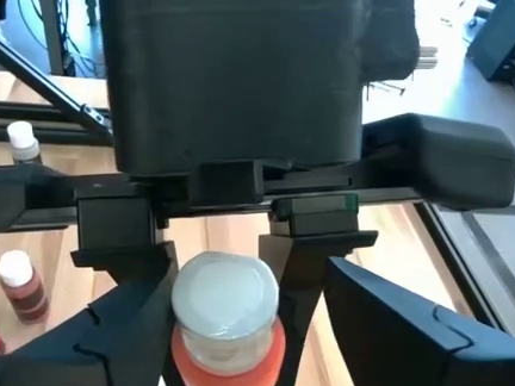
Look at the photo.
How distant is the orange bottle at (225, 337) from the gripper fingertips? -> 2.2 cm
